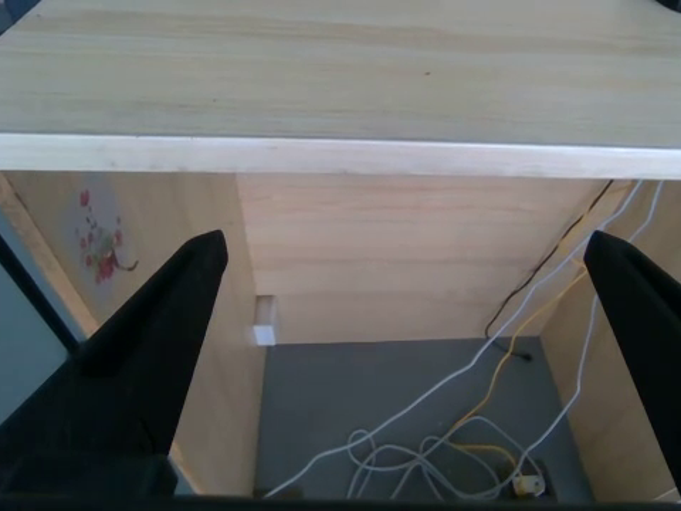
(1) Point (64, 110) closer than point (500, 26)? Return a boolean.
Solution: True
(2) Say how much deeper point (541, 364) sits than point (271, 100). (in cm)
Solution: 92.3
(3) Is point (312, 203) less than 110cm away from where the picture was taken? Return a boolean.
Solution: True
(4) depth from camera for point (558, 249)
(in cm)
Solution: 97.2
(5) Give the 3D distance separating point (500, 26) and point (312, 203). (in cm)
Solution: 57.8
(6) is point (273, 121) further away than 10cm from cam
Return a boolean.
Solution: True
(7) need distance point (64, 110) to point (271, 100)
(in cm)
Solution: 9.7
